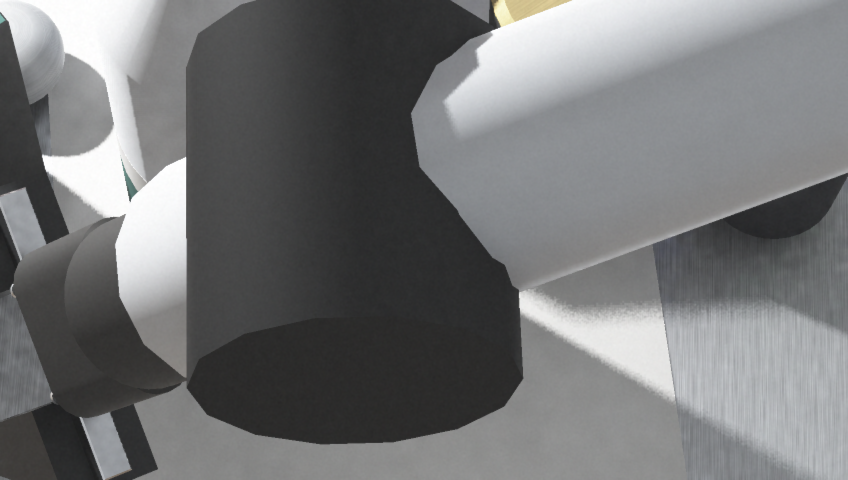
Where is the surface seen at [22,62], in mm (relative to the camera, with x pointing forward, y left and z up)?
(1210, 156, 69)

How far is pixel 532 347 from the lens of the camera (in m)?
1.199

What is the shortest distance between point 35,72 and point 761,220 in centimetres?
28.7

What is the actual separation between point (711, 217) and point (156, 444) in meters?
0.443

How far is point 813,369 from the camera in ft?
3.922

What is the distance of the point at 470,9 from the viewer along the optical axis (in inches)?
49.69

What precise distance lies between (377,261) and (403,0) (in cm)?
7.4

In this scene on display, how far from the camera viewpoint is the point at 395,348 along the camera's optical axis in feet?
2.503

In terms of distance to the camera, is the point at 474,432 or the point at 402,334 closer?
the point at 402,334

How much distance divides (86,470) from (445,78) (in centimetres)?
22.5

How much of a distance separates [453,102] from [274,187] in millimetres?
49

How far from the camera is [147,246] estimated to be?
2.715 feet

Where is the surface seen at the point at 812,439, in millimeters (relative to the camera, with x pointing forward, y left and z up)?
(1183, -147, -76)

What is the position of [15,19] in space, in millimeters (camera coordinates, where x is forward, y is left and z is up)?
(1212, 159, 86)

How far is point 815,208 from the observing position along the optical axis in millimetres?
1195

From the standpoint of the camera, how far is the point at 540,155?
763 mm

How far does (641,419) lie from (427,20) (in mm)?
427

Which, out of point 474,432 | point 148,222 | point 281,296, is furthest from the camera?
point 474,432

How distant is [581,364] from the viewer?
3.923ft

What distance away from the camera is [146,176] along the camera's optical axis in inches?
41.42

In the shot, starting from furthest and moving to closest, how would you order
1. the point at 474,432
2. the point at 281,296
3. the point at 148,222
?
the point at 474,432
the point at 148,222
the point at 281,296

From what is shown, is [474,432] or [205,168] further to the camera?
[474,432]
